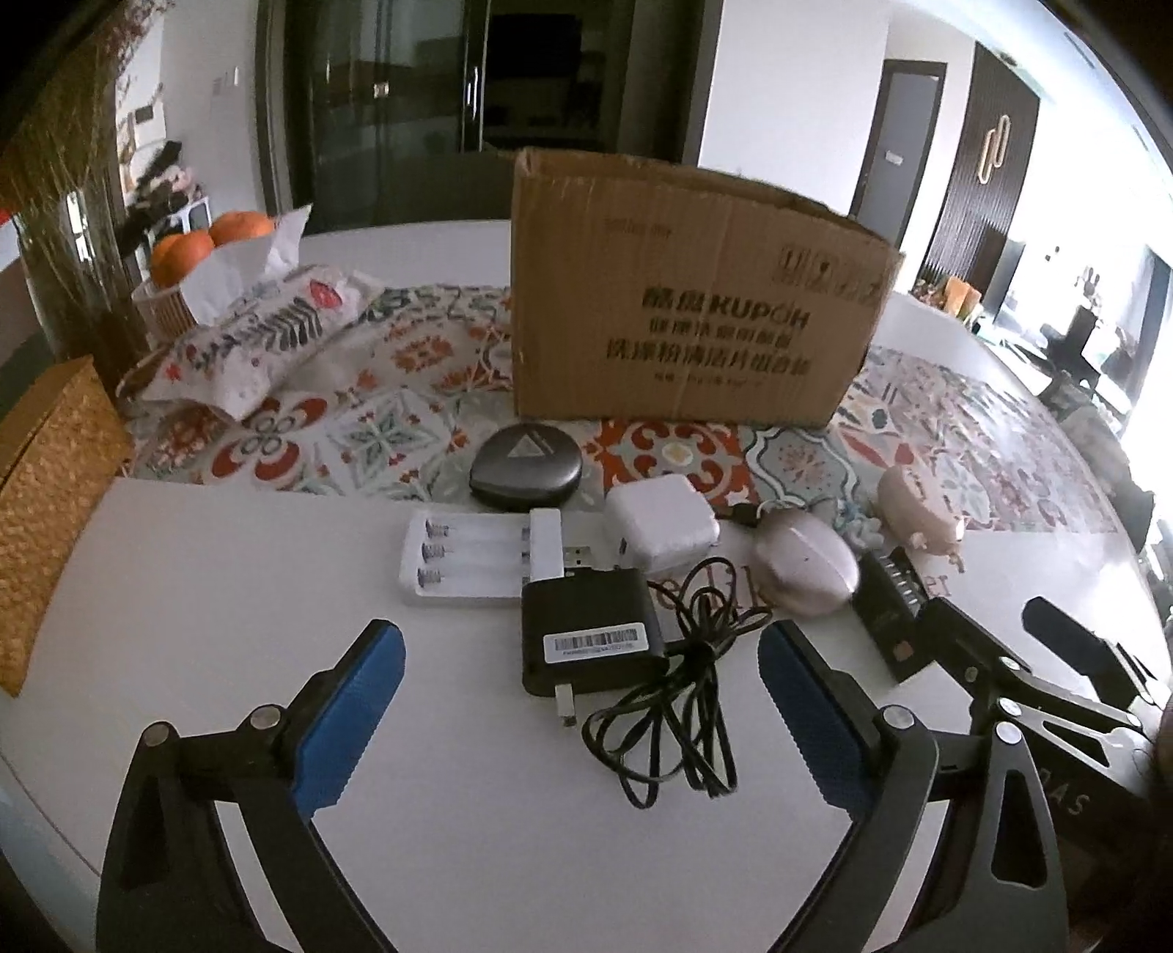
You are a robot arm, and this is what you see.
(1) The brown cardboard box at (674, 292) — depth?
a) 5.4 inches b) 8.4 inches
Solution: b
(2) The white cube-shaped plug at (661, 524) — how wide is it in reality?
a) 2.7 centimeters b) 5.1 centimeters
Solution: b
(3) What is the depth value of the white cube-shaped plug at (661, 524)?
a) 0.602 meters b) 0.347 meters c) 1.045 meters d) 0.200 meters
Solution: d
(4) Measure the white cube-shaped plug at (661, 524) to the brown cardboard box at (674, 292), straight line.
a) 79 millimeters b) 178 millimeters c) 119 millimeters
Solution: c
